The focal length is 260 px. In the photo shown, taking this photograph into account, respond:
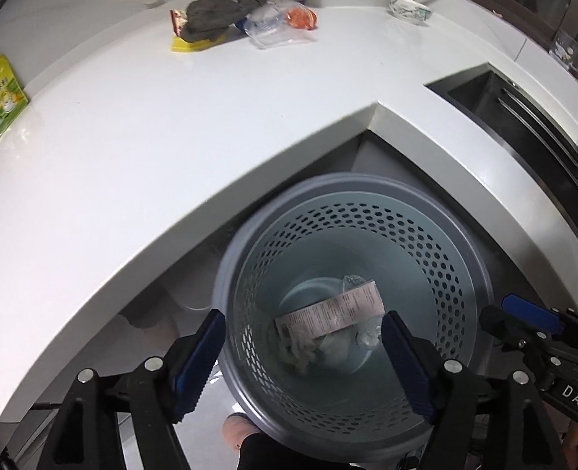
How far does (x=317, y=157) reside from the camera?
0.209 metres

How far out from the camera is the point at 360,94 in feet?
0.682

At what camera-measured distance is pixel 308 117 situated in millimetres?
186

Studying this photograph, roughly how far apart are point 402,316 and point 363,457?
0.243 metres

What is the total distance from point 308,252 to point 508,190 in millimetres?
254

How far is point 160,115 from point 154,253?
128 millimetres

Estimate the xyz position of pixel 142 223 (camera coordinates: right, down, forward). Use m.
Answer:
(-0.090, -0.008, 0.140)

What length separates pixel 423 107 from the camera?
0.687ft

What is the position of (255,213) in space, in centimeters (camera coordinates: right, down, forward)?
(-2.9, -1.8, 21.8)

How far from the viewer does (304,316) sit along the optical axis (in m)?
0.409

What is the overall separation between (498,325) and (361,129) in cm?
20.3

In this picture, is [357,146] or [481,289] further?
[357,146]

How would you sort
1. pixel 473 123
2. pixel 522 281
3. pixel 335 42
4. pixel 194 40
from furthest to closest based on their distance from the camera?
1. pixel 335 42
2. pixel 194 40
3. pixel 473 123
4. pixel 522 281

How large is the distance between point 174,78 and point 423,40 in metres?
0.451

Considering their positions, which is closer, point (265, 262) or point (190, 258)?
point (190, 258)

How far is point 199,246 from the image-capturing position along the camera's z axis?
0.202 m

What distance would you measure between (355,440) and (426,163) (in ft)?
0.829

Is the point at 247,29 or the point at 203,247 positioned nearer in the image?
the point at 203,247

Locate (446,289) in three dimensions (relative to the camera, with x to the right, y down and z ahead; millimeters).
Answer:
(182, 63, 254)

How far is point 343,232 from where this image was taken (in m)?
0.316

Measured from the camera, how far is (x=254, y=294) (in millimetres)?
264

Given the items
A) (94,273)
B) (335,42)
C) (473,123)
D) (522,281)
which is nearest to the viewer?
(94,273)

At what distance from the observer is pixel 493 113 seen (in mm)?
416
